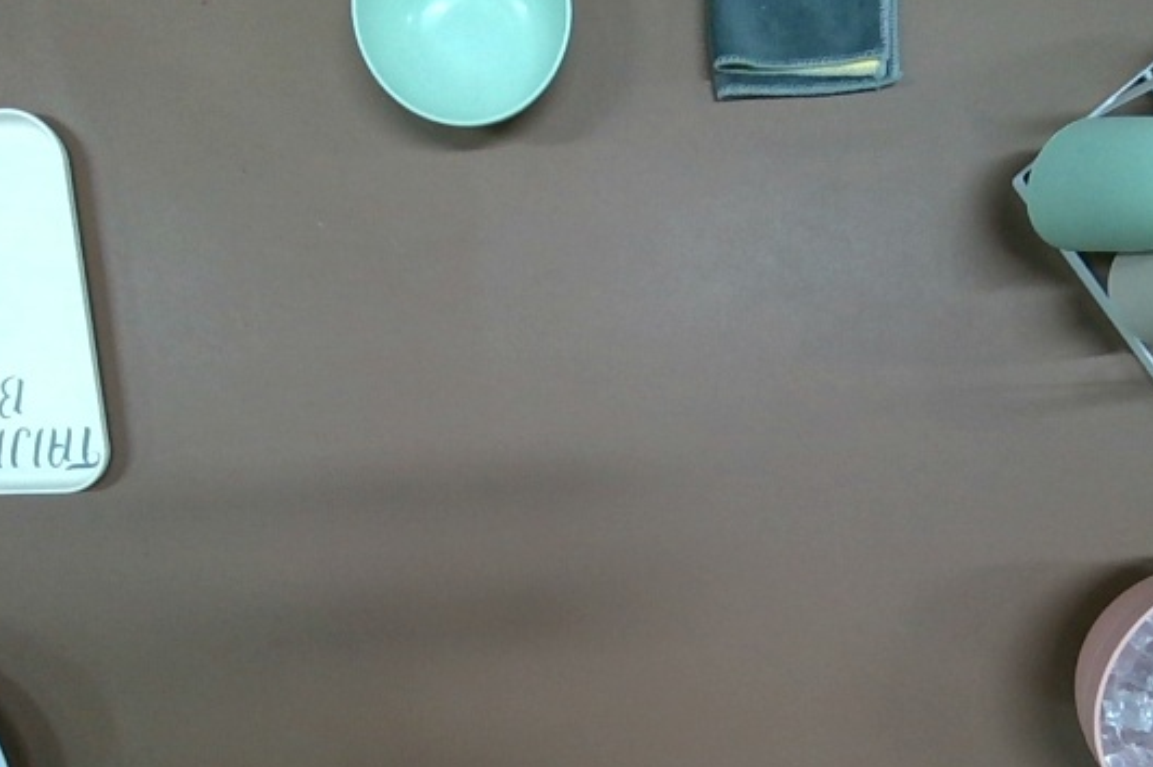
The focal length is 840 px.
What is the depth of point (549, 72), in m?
0.528
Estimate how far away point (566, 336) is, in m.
0.592
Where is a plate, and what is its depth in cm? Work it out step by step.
Pixel: (16, 382)
Opposite edges: (20, 111), (20, 492)
Apparent span = 492 - 111 = 381 px
Actual span ≈ 26.8 cm
Distance = focal length · actual span / apparent span = 840 · 26.8 / 381 = 59.1 cm
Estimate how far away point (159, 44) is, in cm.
56.3
